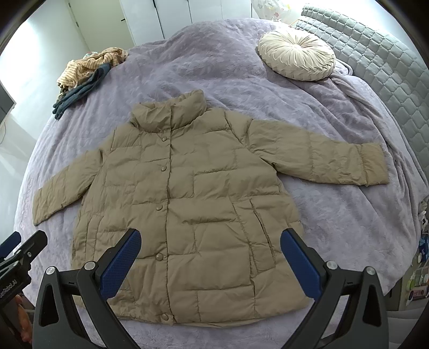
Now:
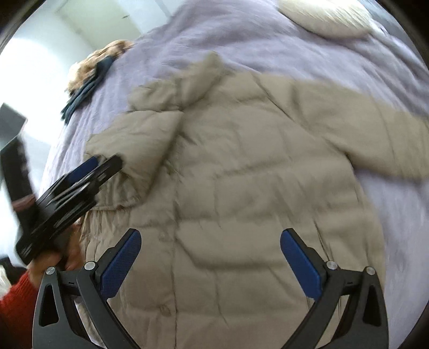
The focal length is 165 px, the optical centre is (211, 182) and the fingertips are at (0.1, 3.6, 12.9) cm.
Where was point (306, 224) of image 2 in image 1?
[245, 202]
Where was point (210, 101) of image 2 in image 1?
[192, 127]
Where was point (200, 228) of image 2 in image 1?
[184, 202]
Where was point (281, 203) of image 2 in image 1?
[231, 190]
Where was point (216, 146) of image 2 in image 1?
[194, 156]
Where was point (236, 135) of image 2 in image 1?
[206, 151]
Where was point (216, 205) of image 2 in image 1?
[193, 190]
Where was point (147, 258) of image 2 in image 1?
[147, 222]
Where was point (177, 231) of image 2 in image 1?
[168, 204]
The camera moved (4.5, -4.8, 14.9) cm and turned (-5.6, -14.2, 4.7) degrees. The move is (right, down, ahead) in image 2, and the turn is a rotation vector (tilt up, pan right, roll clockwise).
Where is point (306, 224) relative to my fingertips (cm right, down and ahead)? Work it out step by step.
Match in image 1: (245, 202)
Lens distortion: too large to triangulate
Depth by eye ≈ 16.0 cm
Right of the camera ≈ 10.8 cm
Down from the camera ≈ 4.8 cm
From the fingertips = (right, down, depth) - fingertips = (10.8, 4.8, 16.0) - (0.1, 3.6, 12.9) = (10.7, 1.2, 3.1) cm
Between the fingers? no
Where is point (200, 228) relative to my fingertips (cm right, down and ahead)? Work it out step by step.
Match in image 1: (184, 202)
Lens distortion: small
With the camera's turn undone = (184, 202) rotated by (5.6, 14.2, -4.7) degrees = (226, 186)
Parallax in y = 186 - 228 = -42 px
Pixels from centre = 186 - 182 = 4 px
Depth = (focal length * move down - pixels from centre * move ahead) / parallax = (165 * (-4.8) - 4 * 14.9) / (-42) = (-792 - 59.6) / (-42) = -851.6 / (-42) = 20.3 cm
Right of the camera ≈ -1.3 cm
Down from the camera ≈ 5.8 cm
From the fingertips = (right, down, depth) - fingertips = (-1.3, 5.8, 20.3) - (0.1, 3.6, 12.9) = (-1.4, 2.2, 7.4) cm
Between the fingers? no
